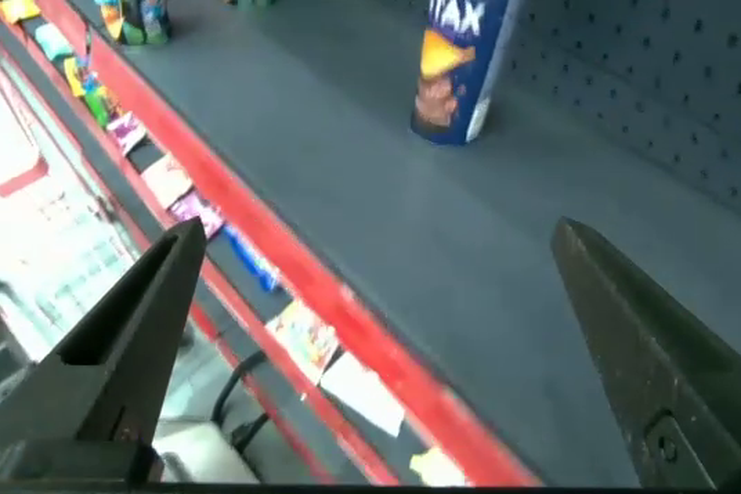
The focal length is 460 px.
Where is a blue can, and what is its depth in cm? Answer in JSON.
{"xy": [461, 69], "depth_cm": 33.2}
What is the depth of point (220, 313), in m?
1.183
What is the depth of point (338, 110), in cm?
43.5
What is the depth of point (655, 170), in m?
0.400
